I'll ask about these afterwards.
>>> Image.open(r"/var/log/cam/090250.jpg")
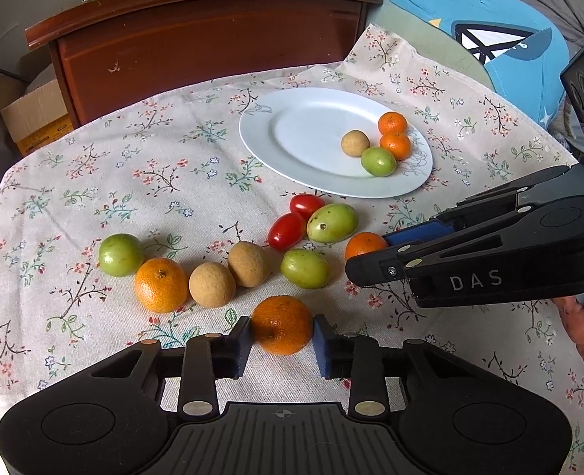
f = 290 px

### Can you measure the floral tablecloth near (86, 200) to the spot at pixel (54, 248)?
approx. 5.8cm

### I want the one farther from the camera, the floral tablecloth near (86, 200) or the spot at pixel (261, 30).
the spot at pixel (261, 30)

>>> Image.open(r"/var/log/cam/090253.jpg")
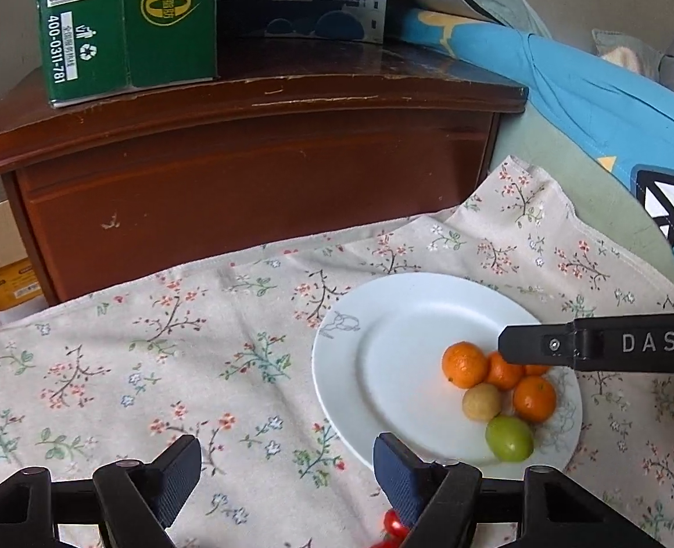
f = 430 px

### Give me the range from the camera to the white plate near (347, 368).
approx. 28.6cm

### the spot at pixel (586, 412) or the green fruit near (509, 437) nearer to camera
the green fruit near (509, 437)

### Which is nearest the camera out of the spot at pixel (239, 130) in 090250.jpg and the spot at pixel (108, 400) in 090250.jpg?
the spot at pixel (108, 400) in 090250.jpg

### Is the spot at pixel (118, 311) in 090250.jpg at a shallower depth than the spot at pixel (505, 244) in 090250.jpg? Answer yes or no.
no

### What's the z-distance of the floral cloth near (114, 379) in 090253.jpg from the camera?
approx. 26.8cm

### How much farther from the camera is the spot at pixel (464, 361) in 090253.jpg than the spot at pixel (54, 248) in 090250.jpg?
8.9cm

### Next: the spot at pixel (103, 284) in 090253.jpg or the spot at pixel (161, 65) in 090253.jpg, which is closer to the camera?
the spot at pixel (161, 65) in 090253.jpg

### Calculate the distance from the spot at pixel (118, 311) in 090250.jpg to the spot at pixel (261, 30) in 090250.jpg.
approx. 37.4cm

